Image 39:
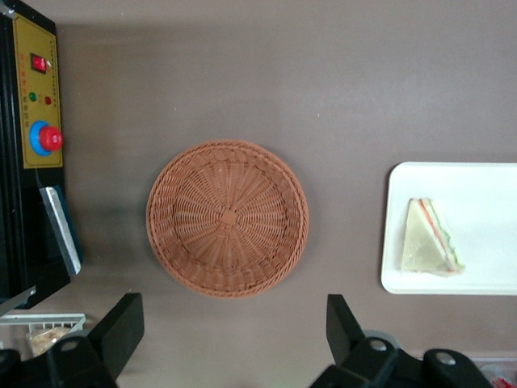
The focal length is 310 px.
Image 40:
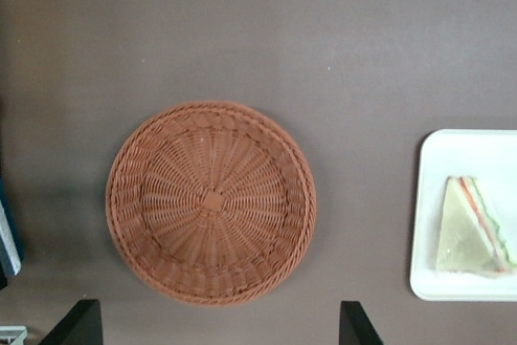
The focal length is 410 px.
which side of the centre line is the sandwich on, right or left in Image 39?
right
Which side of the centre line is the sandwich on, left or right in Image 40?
right
